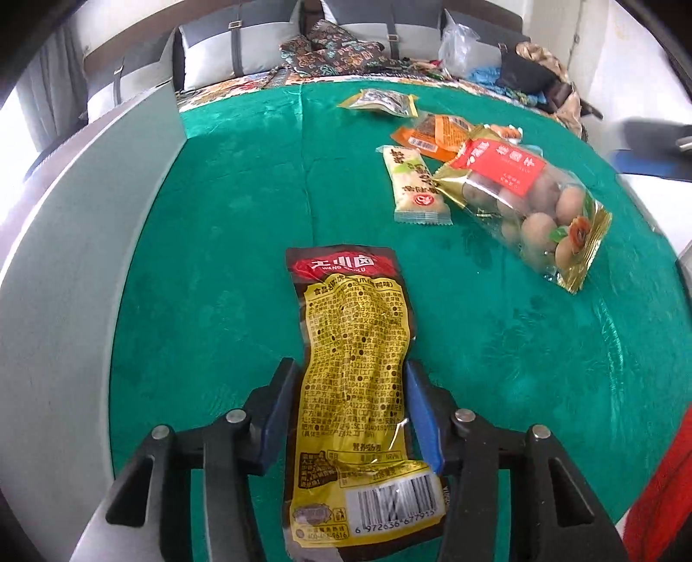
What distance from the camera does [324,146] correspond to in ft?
0.78

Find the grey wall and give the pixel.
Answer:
[87,242]

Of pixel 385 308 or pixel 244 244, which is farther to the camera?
pixel 244 244

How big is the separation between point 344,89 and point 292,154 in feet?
0.89

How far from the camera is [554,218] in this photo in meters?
0.14

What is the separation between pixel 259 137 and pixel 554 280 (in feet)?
1.05

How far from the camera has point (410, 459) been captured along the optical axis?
0.10 metres

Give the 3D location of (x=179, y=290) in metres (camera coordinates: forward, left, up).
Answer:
(0.147, 0.109, 0.005)

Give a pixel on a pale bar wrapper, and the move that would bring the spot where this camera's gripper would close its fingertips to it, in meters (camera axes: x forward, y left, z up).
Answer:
(415, 186), offset (0.053, -0.050, 0.118)

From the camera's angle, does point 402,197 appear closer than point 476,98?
Yes

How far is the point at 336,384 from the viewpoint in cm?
11.8

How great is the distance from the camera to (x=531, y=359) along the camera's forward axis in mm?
131

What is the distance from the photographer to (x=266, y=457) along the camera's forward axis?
2.65 inches

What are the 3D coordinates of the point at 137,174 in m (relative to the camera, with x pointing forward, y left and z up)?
(0.168, 0.195, 0.113)

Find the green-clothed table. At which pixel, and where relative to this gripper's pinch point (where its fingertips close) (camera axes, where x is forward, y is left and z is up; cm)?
(216, 242), offset (3.7, 9.2, 7.3)

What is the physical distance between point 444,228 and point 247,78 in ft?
3.66

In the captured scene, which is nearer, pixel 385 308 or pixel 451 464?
pixel 451 464

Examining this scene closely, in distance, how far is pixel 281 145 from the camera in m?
0.24

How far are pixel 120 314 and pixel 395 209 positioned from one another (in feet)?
0.70

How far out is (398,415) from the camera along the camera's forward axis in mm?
110
